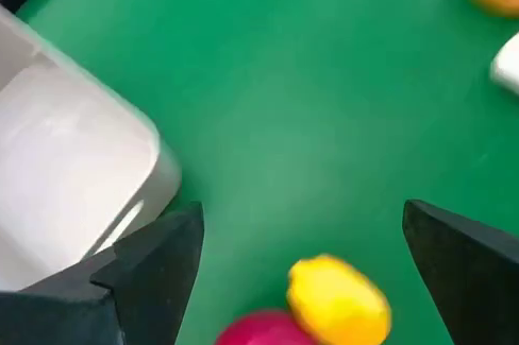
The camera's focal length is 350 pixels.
how much the gripper must go left-right, up-down and front-back for touching the red fruit located at (262, 330)? A rough figure will do.
Answer:
You'd move 1cm left, 11cm down and 6cm forward.
What's the sideways correction so the jaws line up with the yellow fruit located at (339, 300)? A rough figure will do.
Answer:
3cm right or so.
How far forward must the end effector still travel before its fingertips come level with the yellow fruit located at (339, 300)? A rough figure will do.
Answer:
About 7cm.
